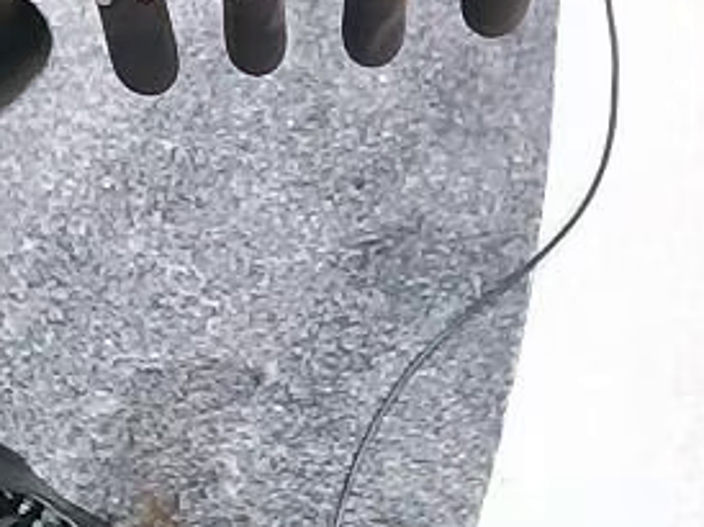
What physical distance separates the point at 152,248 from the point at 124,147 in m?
0.078

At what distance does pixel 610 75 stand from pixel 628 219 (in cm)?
13.1

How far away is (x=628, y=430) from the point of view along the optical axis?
2.073ft

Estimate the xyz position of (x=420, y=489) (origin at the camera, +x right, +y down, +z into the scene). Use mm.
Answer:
(48, 159, 577)

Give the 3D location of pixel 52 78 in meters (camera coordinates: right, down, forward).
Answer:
(-0.217, -0.134, 0.569)

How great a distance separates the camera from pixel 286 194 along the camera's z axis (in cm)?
59.9

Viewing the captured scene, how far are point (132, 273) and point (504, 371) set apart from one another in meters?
0.284

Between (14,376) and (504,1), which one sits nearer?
(504,1)

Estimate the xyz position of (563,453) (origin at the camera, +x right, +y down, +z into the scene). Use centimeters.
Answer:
(15.6, 14.1, 61.4)

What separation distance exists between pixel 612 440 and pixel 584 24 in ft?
1.164

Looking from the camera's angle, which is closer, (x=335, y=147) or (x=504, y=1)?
(x=504, y=1)

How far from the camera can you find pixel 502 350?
62.0 cm

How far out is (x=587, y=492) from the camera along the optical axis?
24.09 inches

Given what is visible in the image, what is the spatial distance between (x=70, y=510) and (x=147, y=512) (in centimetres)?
5.2

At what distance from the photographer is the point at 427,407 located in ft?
1.946

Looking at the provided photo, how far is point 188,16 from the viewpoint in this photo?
610 mm

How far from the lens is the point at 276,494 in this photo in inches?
21.58

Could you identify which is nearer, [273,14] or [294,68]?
[273,14]

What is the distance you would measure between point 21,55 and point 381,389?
0.537 meters

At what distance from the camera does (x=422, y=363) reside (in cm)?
60.0

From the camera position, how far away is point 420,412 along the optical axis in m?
0.590
